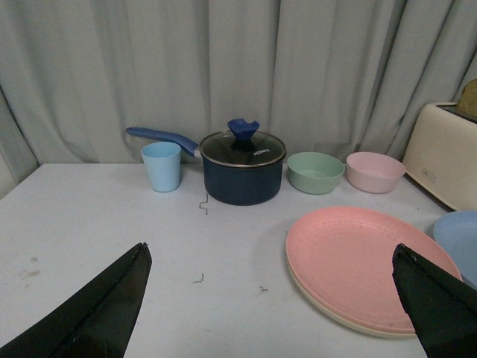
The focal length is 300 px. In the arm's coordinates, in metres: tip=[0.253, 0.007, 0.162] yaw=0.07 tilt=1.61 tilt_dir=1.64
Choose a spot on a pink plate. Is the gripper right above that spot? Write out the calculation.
Pink plate: at (369, 257)
Spot straight below the gripper: below the picture
Offset right in the picture ≈ 0.195 m
Offset up in the picture ≈ 0.257 m
Picture right, in the arm's axes = (cos(yaw), sin(yaw)) = (cos(0.07), sin(0.07)) = (0.998, 0.070)
Picture up, in the arm's axes = (-sin(yaw), cos(yaw)) = (-0.070, 0.998)
Move = offset right · picture right + offset up · picture up = 0.195 · (0.998, 0.070) + 0.257 · (-0.070, 0.998) = (0.177, 0.270) m
Goal = tip + move = (0.253, 0.007) + (0.177, 0.270) = (0.430, 0.277) m
Distance to move = √(0.177² + 0.270²) = 0.323 m
Lined up (within 0.02 m)? 0.323 ≥ 0.02, so no
